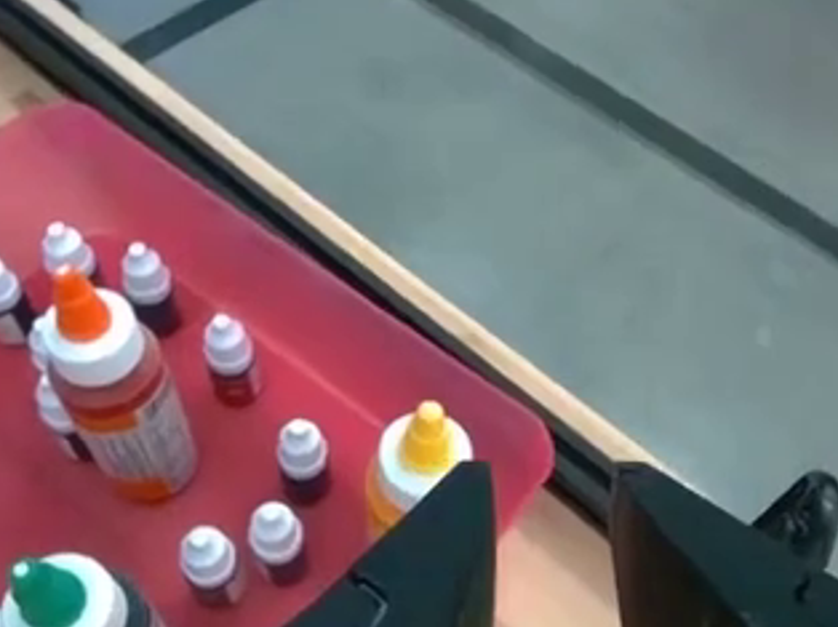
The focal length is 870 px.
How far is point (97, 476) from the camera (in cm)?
33.7
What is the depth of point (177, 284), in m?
0.39
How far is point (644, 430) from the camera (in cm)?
137.3
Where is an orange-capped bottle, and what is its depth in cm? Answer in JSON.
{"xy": [108, 374], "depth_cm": 26.3}
